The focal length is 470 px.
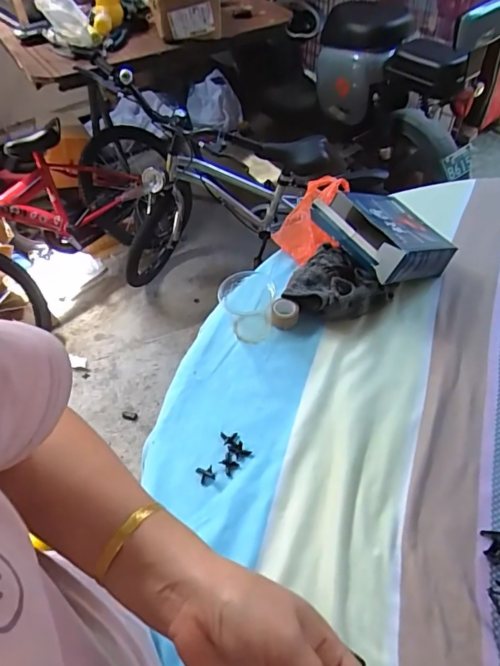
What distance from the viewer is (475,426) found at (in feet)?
1.791

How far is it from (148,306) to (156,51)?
0.891 metres

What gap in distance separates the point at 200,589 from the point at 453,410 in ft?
1.345

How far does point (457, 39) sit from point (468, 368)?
4.573ft

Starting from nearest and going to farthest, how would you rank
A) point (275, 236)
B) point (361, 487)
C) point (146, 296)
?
point (361, 487) → point (275, 236) → point (146, 296)

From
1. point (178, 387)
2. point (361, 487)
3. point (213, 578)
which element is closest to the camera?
point (213, 578)

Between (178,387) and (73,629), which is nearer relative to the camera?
(73,629)

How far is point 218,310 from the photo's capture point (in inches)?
26.63

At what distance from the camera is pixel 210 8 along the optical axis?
1.478 meters

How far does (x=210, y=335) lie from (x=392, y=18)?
5.907 feet

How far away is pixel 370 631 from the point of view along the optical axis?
16.45 inches

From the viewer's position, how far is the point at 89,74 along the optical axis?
1.384m

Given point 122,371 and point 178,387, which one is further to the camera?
point 122,371

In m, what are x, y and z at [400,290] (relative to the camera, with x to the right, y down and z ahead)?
(0.219, -0.062, 0.683)

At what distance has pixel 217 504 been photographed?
50.2 centimetres

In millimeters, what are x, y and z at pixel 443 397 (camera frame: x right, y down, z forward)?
(233, 78, 567)

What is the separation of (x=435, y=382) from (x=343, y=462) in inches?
6.37

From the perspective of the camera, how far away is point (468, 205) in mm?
800

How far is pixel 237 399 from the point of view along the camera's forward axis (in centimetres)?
58.1

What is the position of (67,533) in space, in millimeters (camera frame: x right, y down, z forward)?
(-117, 128, 301)

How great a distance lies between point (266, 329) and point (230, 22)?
1574mm

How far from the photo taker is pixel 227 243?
2077mm

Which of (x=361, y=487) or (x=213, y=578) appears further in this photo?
(x=361, y=487)
